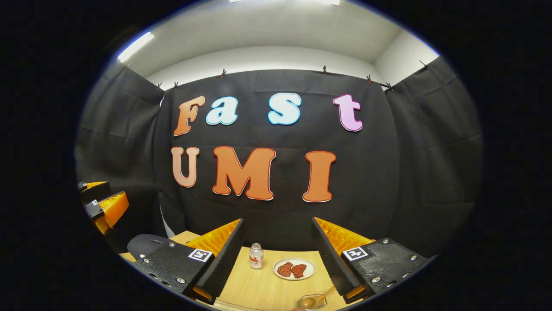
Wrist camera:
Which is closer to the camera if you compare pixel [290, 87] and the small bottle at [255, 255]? the small bottle at [255, 255]
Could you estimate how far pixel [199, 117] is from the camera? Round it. 79 cm
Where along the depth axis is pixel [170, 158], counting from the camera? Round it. 78 cm
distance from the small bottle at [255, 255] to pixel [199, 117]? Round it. 94 cm
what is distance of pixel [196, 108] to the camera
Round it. 79 cm
